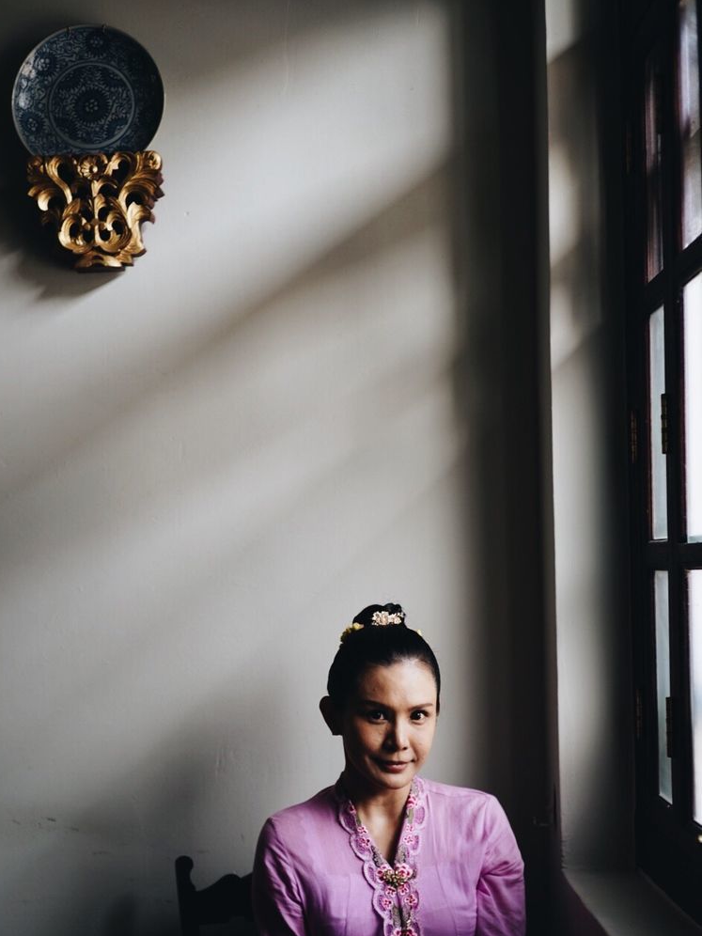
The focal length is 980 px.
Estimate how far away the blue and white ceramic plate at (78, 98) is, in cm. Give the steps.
Endpoints: (12, 91), (164, 91)
Physical size ≈ 28.9 cm
Apparent size = 164 − 12 = 152 px
Depth = focal length × physical size / apparent size = 980 × 28.9 / 152 = 186.3 cm
